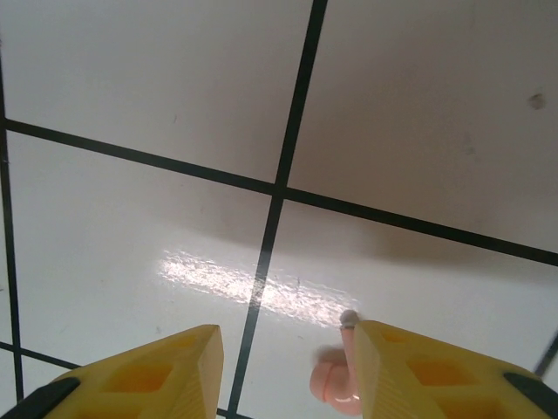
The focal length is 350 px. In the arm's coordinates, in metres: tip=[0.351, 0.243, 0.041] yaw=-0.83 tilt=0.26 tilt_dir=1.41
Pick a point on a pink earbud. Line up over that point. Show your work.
Pink earbud: pixel (332, 380)
Where the gripper would land: (298, 290)
Offset right in the image: about 0.013 m
Offset up in the image: about -0.032 m
Image right, in the arm's axes = (cos(yaw), sin(yaw)) = (cos(-0.83), sin(-0.83)) = (0.675, -0.738)
Image up, in the arm's axes = (-sin(yaw), cos(yaw)) = (0.738, 0.675)
Move = offset right * image right + offset up * image up = 0.013 * (0.675, -0.738) + (-0.032) * (0.738, 0.675) = (-0.015, -0.031) m
Goal = tip + move = (0.351, 0.243) + (-0.015, -0.031) = (0.336, 0.212) m
Distance to move = sqrt((-0.015)^2 + (-0.031)^2) = 0.034 m
Lined up to begin with (within 0.02 m)? 0.034 >= 0.02, so no
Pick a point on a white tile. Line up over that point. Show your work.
White tile: pixel (485, 301)
Where the gripper would land: (298, 290)
Offset right in the image: about 0.061 m
Offset up in the image: about -0.002 m
Image right, in the arm's axes = (cos(yaw), sin(yaw)) = (cos(-0.83), sin(-0.83)) = (0.675, -0.738)
Image up, in the arm's axes = (-sin(yaw), cos(yaw)) = (0.738, 0.675)
Move = offset right * image right + offset up * image up = 0.061 * (0.675, -0.738) + (-0.002) * (0.738, 0.675) = (0.040, -0.046) m
Goal = tip + move = (0.351, 0.243) + (0.040, -0.046) = (0.391, 0.197) m
Distance to move = sqrt(0.040^2 + (-0.046)^2) = 0.061 m
Lined up to begin with (within 0.02 m)? 0.061 >= 0.02, so no
